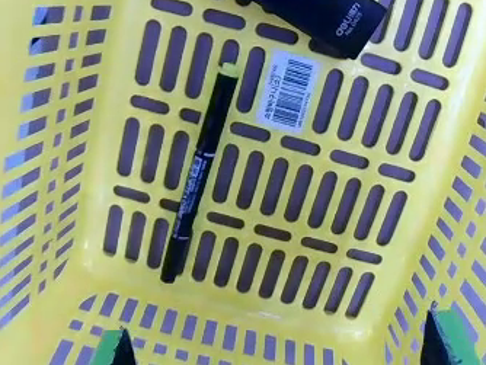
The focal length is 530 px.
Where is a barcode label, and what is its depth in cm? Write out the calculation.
Location: (285, 95)
Opposite edges: (278, 129), (296, 55)
Size in pixels = √((296 - 278)² + (129 - 55)²) = 76 px
True size ≈ 3.9 cm
Distance = focal length × true size / size in pixels = 530 × 3.9 / 76 = 27.2 cm
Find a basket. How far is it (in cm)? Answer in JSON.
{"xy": [10, 57], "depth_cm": 17.5}
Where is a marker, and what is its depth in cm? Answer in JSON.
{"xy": [220, 102], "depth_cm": 26.3}
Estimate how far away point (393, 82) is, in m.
0.261
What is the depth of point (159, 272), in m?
0.311
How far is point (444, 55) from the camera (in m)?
0.257
